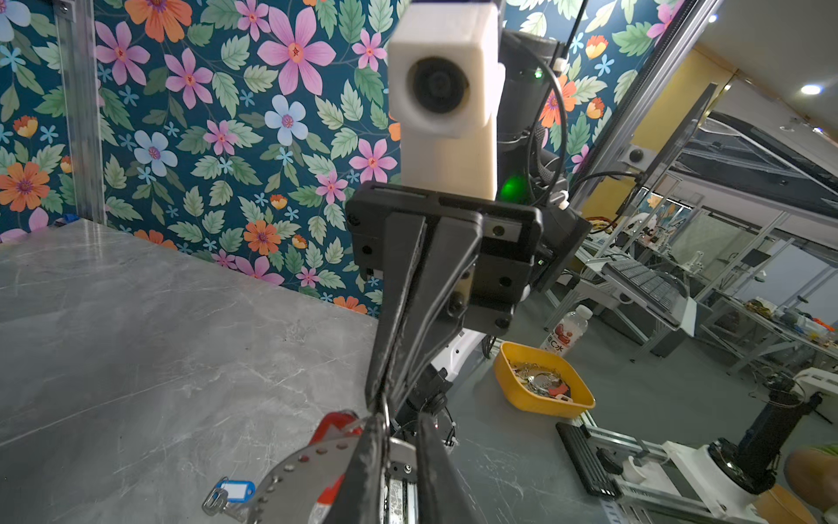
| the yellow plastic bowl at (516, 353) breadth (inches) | 10.5 |
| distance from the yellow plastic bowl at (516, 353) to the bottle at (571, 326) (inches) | 8.0 |
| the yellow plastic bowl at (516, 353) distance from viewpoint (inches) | 31.5 |
